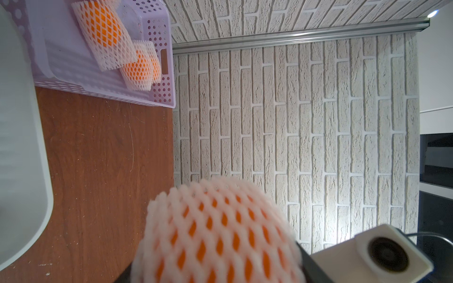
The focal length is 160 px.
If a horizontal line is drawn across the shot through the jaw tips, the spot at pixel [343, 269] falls below it.
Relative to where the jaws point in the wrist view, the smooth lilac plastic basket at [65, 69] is 76 mm up.
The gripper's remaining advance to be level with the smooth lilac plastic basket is 217 mm.
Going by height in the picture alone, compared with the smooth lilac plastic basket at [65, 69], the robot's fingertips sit lower.
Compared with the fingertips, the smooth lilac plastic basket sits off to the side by 253 mm to the left.
